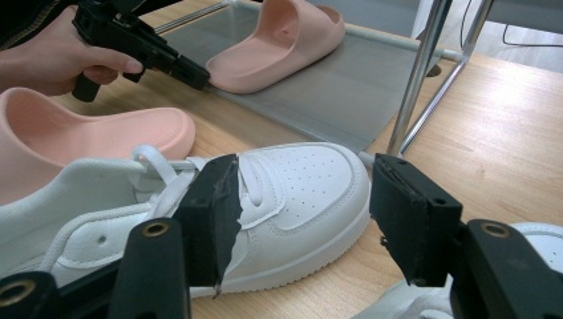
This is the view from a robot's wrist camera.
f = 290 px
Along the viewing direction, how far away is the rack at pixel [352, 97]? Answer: 14.0 inches
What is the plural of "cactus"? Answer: The plural of "cactus" is "cacti" or "cactuses".
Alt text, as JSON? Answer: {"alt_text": "White sneakers and pink slides on a wood-look surface, seen past a black gripper"}
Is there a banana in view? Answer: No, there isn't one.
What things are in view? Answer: There are white sneakers, pink slides, a metal-framed rack, black gripper jaws and a hand holding a black device.
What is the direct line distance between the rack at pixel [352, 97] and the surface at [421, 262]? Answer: 12.0 inches
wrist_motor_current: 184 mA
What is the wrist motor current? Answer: The wrist motor current is 184 mA.
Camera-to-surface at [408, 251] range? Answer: 3.1 inches
